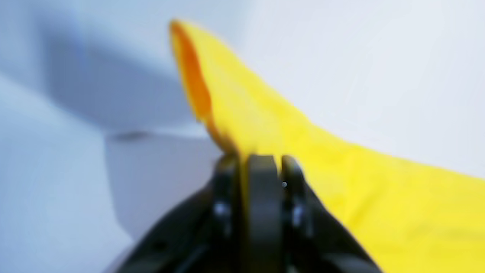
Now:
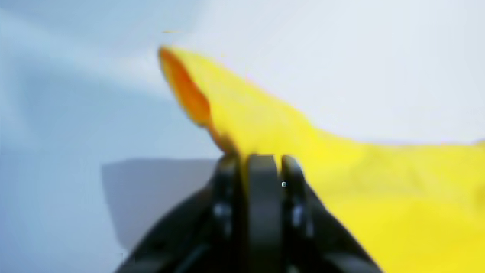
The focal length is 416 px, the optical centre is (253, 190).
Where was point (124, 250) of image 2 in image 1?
out of view
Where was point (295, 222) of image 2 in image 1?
on the gripper
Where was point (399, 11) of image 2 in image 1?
[435, 111]
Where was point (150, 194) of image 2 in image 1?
out of view
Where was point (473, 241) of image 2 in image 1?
out of view
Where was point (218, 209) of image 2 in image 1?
on the gripper
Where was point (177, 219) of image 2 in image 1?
on the gripper
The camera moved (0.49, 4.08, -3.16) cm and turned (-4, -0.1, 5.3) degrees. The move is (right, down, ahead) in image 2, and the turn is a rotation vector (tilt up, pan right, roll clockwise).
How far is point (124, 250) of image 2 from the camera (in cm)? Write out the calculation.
Same point in image 1: out of view, so can't triangulate
Depth ≈ 18.6 cm
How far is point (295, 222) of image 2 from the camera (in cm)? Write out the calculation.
Same point in image 1: it moves with the camera, so can't triangulate
Depth ≈ 9.4 cm
